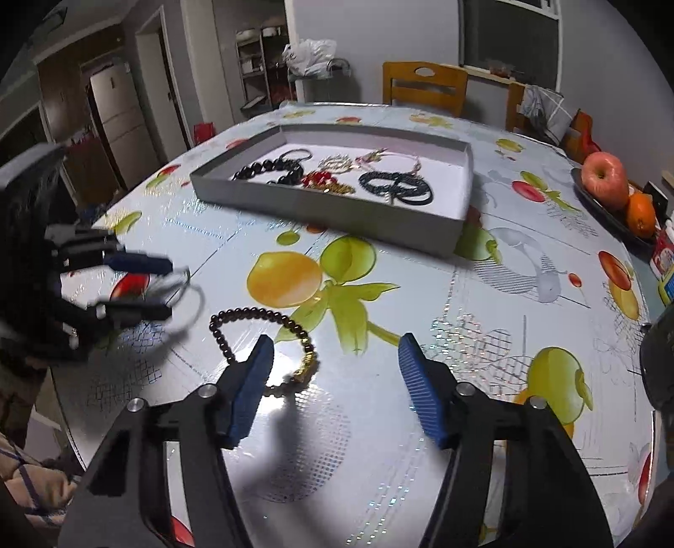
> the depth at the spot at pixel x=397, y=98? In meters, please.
Approximately 1.019 m.
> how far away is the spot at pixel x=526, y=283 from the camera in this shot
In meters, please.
Close to 0.161 m.
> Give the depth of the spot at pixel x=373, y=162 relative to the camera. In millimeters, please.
Close to 304 mm.
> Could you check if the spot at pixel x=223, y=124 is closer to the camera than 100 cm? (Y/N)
N
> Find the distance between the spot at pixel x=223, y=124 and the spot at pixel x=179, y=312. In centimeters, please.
Around 262.5 cm, point to point.
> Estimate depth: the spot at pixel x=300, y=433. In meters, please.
It's roughly 0.111 m from the lens.
